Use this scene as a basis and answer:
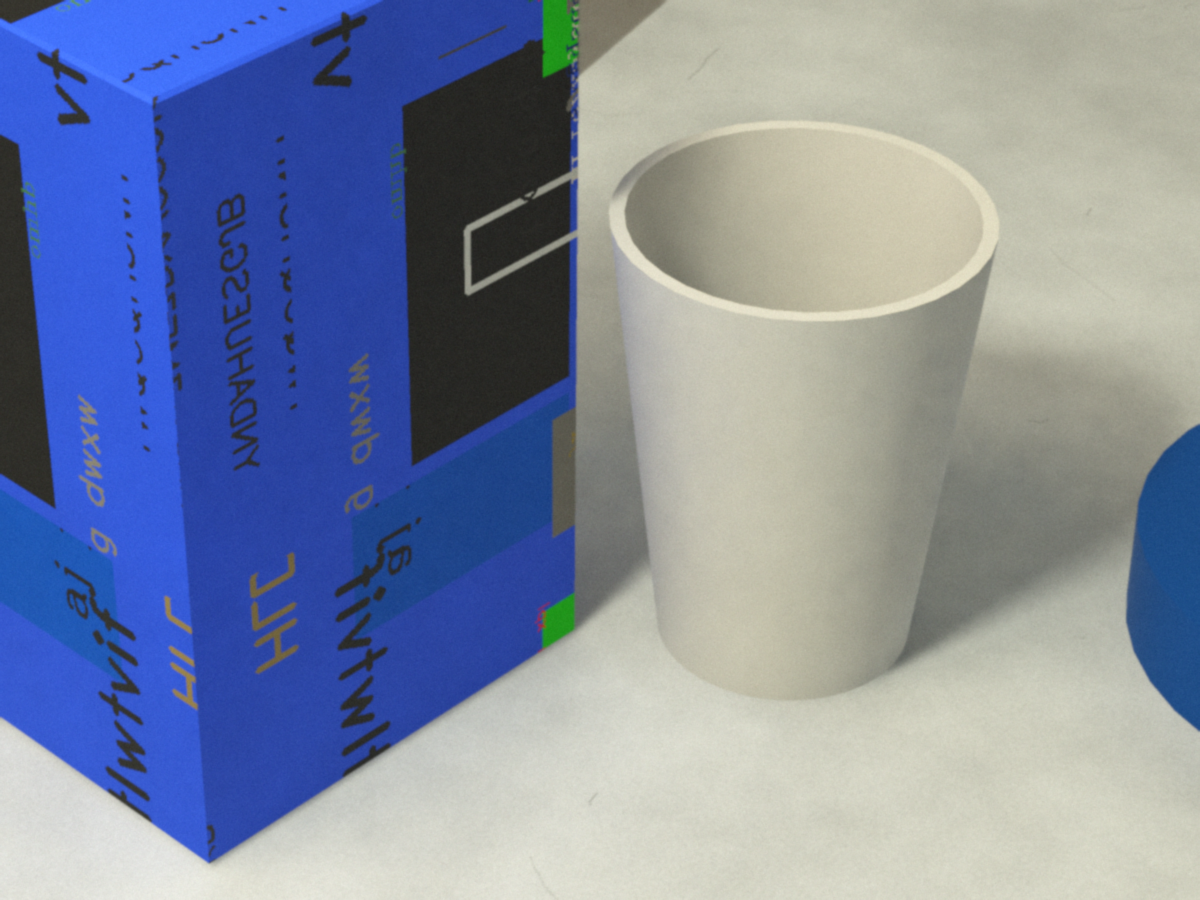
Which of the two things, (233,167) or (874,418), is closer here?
(233,167)

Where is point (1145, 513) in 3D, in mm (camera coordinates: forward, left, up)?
(694, -113, -13)

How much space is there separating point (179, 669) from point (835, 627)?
0.445ft

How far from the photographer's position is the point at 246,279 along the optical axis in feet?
1.894

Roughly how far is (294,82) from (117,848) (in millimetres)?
163

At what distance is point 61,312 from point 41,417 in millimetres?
28

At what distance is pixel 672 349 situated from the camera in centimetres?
63.3

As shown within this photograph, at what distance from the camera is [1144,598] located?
684mm

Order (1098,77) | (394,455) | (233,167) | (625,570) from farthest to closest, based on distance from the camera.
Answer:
(1098,77)
(625,570)
(394,455)
(233,167)

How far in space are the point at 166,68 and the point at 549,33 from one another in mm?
87

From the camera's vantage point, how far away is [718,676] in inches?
26.82

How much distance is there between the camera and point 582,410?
2.512ft

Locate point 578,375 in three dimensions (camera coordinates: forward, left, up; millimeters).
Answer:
(778, 5, 17)

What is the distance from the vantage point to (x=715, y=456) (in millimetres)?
643

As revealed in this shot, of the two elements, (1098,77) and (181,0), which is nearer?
(181,0)

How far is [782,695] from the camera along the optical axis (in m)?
0.679

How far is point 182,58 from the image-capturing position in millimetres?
555
